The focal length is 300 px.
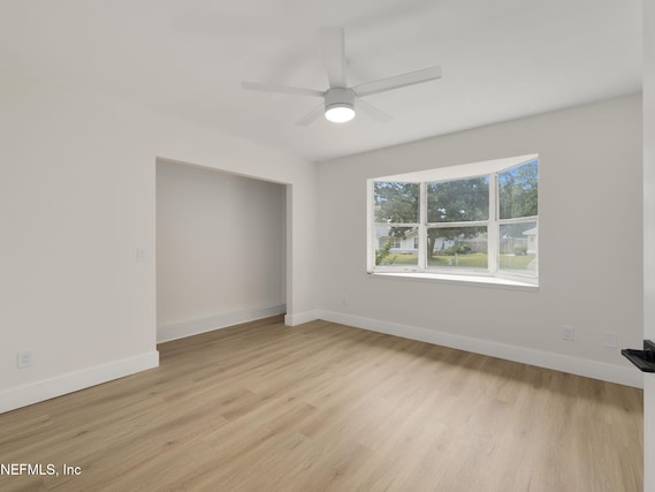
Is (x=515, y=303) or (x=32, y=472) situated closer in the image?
(x=32, y=472)

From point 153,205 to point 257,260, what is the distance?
2091 mm

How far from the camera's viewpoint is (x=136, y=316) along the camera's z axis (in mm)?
2799

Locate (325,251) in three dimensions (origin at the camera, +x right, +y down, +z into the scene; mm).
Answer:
(-41, 91, 4703)

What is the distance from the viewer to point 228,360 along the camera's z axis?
3.09 m

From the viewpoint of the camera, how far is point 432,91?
2.49m

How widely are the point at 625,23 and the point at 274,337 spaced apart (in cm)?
405

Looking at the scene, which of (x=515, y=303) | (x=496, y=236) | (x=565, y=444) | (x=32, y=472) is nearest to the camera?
(x=32, y=472)

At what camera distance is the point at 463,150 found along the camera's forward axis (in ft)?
11.1

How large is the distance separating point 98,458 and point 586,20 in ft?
12.3

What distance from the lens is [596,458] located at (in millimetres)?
1722

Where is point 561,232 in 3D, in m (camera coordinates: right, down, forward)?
(2.23, -0.13, 2.86)

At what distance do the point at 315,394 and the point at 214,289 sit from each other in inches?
97.8

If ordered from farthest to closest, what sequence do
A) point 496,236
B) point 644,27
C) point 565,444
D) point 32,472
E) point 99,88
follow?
point 496,236
point 99,88
point 565,444
point 32,472
point 644,27

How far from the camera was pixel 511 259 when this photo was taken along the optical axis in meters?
3.55

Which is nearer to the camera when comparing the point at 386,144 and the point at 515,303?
the point at 515,303

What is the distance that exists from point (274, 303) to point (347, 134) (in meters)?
3.06

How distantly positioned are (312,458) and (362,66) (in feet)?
8.41

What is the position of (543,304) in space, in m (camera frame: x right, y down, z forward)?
(2.12, 0.58, 2.95)

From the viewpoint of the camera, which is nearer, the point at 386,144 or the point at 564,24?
the point at 564,24

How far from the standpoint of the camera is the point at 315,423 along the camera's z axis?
2024 mm

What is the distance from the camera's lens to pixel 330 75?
6.24 feet

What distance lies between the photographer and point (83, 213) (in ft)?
8.10
